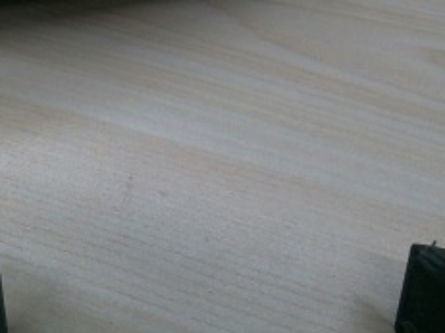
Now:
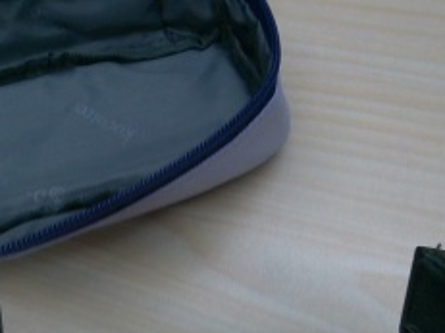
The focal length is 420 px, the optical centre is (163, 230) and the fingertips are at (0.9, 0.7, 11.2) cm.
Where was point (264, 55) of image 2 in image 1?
out of view
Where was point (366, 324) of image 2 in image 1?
[440, 91]
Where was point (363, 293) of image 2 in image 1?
[434, 67]
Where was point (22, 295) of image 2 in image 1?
[40, 54]
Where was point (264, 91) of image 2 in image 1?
out of view
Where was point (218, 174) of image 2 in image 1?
out of view
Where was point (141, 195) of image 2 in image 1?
out of view
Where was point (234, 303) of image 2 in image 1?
[290, 67]
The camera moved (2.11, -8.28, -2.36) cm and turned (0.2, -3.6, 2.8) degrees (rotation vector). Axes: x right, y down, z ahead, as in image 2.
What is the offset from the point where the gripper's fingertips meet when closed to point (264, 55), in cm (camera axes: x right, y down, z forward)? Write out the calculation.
Same point in image 1: out of view, so can't triangulate
Depth by eye ≈ 17.4 cm
Right of the camera = (x - centre x) × depth / focal length = (264 - 163) × 17.4 / 420 = 4.2 cm
Down from the camera = (y - centre y) × depth / focal length = (55 - 230) × 17.4 / 420 = -7.2 cm
Offset = (right, down, depth) - fingertips = (4.2, -7.2, 17.4) - (0.9, 0.7, 11.2) = (3.3, -7.9, 6.2) cm
Between the fingers? no
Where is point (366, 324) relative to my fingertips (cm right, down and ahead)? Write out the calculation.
Same point in image 1: (440, 91)
Lens distortion: small
With the camera's turn undone = (440, 91) rotated by (-0.2, 3.6, -2.8) degrees = (472, 72)
Disparity in y = 72 - 324 = -252 px
Pixels from centre = 72 - 230 = -158 px
Depth = (focal length × move down - pixels from centre × move ahead) / disparity = (420 × (-8.28) - (-158) × (-2.36)) / (-252) = (-3477.6 - 372.88) / (-252) = -3850.48 / (-252) = 15.3 cm
Right of the camera = (x - centre x) × depth / focal length = (366 - 163) × 15.3 / 420 = 7.4 cm
Down from the camera = (y - centre y) × depth / focal length = (324 - 230) × 15.3 / 420 = 3.4 cm
Offset = (right, down, depth) - fingertips = (7.4, 3.4, 15.3) - (0.9, 0.7, 11.2) = (6.5, 2.7, 4.1) cm
Between the fingers? no
